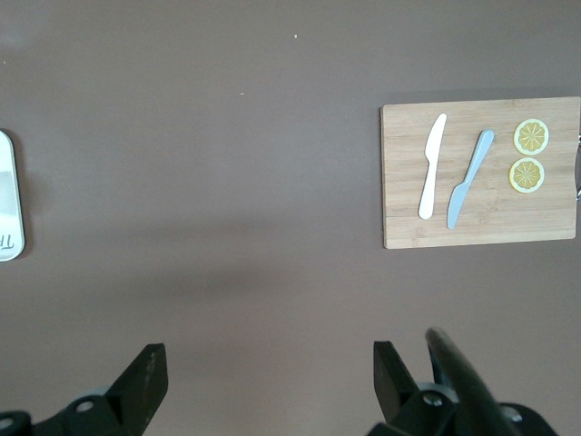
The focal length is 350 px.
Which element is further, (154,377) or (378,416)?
(378,416)

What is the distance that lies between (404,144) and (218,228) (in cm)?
33.7

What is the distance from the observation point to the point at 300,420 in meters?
0.633

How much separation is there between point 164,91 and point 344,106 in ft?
0.964

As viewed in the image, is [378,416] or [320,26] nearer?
[320,26]

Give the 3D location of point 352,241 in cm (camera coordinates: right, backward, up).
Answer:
(10.2, -59.9, -3.7)

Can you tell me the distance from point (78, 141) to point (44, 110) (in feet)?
0.235

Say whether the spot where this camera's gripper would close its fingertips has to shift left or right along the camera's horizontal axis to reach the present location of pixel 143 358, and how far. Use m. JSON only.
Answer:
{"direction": "left", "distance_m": 0.046}

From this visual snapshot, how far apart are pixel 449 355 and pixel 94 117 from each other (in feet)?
2.048

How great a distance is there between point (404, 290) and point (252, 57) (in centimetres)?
46.5

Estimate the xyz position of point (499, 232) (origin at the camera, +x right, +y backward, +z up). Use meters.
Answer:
(0.353, -0.596, -0.022)

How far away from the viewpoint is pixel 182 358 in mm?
617

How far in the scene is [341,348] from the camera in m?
0.619

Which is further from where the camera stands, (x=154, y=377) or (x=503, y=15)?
(x=503, y=15)

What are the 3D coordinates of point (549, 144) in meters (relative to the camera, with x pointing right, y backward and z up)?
(0.427, -0.579, 0.124)

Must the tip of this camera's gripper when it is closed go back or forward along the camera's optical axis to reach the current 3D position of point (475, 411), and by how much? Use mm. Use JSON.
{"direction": "back", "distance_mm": 69}

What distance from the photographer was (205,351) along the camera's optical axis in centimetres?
61.6

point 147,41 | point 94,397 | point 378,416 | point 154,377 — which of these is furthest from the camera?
point 378,416

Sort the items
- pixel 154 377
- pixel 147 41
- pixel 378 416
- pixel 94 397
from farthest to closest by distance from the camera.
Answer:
pixel 378 416, pixel 147 41, pixel 154 377, pixel 94 397

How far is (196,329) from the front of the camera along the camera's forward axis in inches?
24.08

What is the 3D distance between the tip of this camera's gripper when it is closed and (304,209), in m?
0.436

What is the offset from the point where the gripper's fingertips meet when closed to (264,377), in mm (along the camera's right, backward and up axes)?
(-39, -459, -221)

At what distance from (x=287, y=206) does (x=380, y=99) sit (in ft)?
0.767

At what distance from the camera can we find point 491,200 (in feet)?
1.928

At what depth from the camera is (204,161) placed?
581 mm

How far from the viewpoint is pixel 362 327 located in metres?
0.616

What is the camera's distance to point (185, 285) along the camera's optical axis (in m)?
0.603
